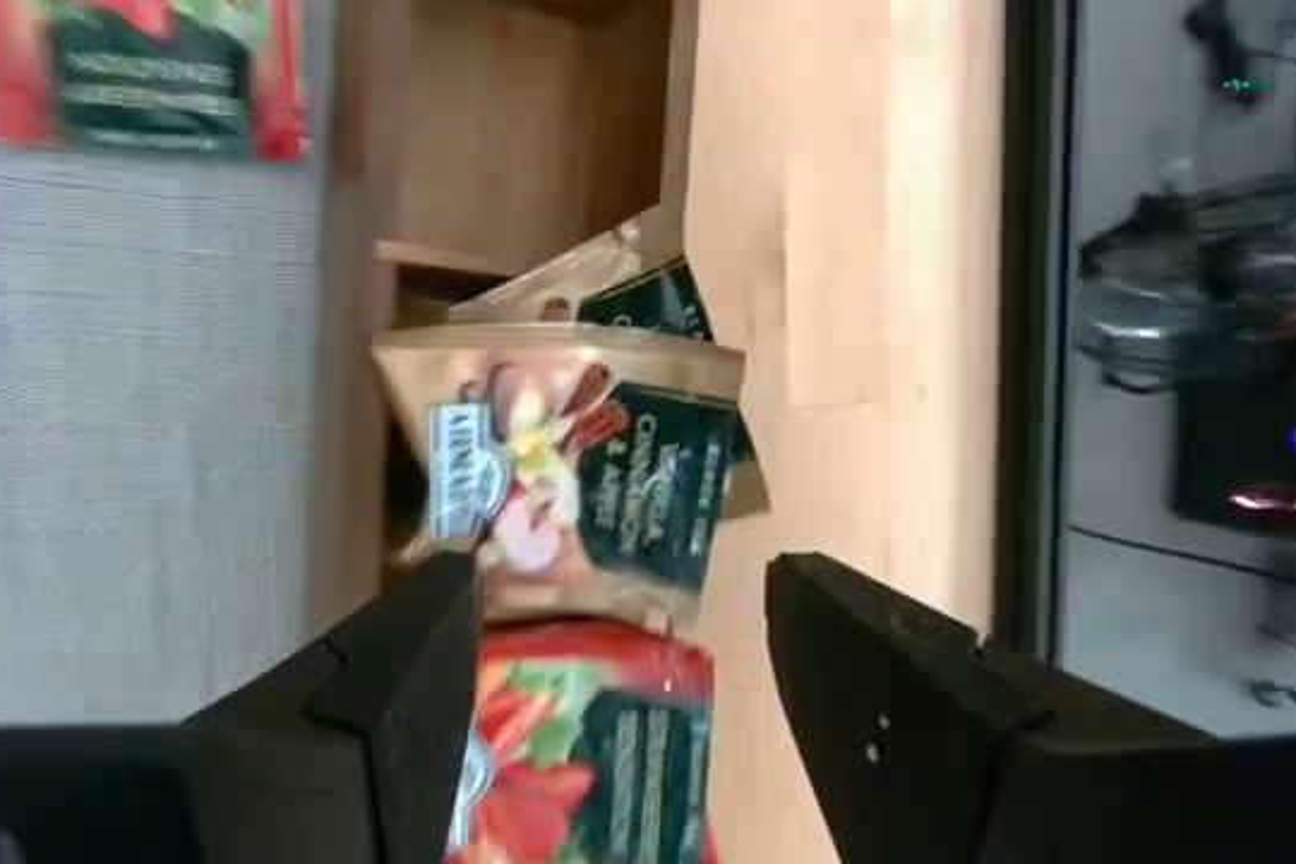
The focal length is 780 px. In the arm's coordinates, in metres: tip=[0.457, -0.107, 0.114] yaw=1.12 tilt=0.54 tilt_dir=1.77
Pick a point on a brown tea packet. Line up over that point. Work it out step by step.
Brown tea packet: at (589, 289)
Spot straight below the gripper: (475, 513)
Gap right in the picture ≈ 0.030 m
Gap up in the picture ≈ 0.050 m
Picture right, in the arm's axes = (cos(yaw), sin(yaw)) = (cos(1.12), sin(1.12)) = (0.436, 0.900)
Picture up, in the arm's axes = (-sin(yaw), cos(yaw)) = (-0.900, 0.436)
Move = gap right * picture right + gap up * picture up = 0.030 * (0.436, 0.900) + 0.050 * (-0.900, 0.436) = (-0.032, 0.049) m
Target = tip + move = (0.457, -0.107) + (-0.032, 0.049) = (0.425, -0.058) m
Distance to move = sqrt((-0.032)^2 + 0.049^2) = 0.059 m
Lined up before the move (within 0.02 m)? 0.059 >= 0.02, so no
